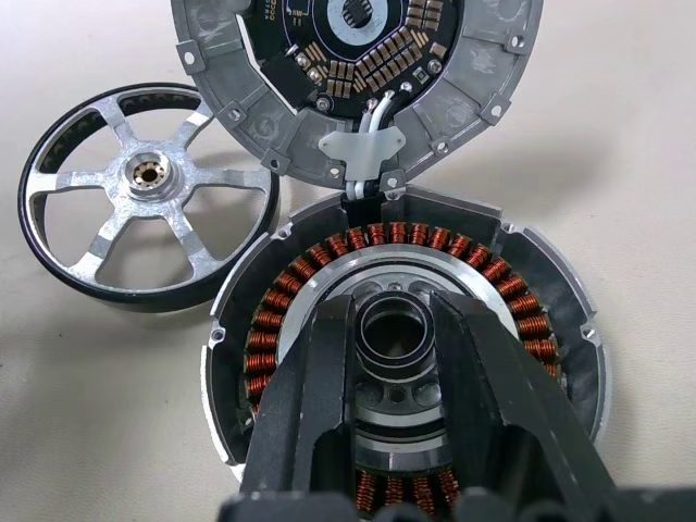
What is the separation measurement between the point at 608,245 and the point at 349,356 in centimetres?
11.5

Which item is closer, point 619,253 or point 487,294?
point 487,294

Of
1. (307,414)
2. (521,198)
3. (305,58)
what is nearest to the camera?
(307,414)

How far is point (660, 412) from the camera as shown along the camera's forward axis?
114 mm

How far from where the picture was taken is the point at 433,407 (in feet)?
0.303

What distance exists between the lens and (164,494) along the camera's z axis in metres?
0.117

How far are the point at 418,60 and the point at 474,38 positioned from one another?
15 millimetres

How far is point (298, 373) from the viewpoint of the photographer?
71 millimetres

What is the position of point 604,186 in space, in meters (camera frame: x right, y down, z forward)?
(0.098, -0.027, 0.159)

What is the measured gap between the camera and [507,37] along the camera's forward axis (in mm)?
109

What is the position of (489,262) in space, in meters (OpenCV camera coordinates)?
(0.041, 0.001, 0.119)

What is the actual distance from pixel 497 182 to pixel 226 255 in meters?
0.106

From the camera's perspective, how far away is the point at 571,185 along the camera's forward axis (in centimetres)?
16.1

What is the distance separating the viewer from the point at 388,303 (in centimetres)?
10.7

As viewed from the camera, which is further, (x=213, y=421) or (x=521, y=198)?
(x=521, y=198)

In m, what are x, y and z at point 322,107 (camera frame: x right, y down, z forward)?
(-0.005, -0.043, 0.120)

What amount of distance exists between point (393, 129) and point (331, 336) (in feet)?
0.214

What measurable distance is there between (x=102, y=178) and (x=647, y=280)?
18.0 centimetres

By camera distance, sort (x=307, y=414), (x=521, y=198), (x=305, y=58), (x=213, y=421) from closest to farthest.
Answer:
(x=307, y=414) → (x=213, y=421) → (x=305, y=58) → (x=521, y=198)

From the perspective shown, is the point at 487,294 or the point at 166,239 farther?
the point at 166,239

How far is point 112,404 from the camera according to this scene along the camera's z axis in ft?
0.437

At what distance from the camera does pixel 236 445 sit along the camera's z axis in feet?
0.314
